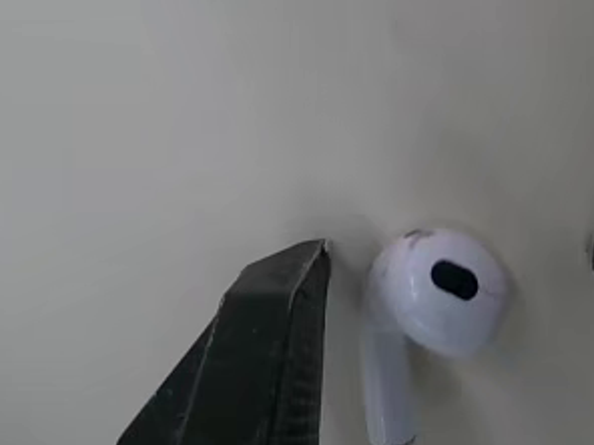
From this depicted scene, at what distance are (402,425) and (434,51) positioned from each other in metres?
0.049

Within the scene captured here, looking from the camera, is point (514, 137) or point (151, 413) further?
point (514, 137)

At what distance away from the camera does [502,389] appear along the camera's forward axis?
0.102 metres

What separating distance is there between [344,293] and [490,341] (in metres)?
0.020

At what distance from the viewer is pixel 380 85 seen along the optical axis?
0.096m

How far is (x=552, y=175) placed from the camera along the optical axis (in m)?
0.096

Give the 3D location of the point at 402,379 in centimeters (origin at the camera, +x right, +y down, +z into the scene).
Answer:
(1.4, 2.1, 10.3)

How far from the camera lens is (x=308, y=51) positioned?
0.316 feet

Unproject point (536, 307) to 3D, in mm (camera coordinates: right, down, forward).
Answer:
(31, 11, 100)

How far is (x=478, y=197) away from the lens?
0.098 meters

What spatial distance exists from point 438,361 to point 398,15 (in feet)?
0.148

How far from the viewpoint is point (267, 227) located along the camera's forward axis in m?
0.103

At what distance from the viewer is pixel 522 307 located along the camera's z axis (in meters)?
0.100

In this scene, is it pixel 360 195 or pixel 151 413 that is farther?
pixel 360 195

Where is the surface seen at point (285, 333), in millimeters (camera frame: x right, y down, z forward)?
(-1, 11, 77)

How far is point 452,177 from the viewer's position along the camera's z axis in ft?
0.321

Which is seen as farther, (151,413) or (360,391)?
(360,391)

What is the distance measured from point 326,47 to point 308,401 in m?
0.042

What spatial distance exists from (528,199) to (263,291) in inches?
1.44

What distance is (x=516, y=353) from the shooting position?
0.101 metres
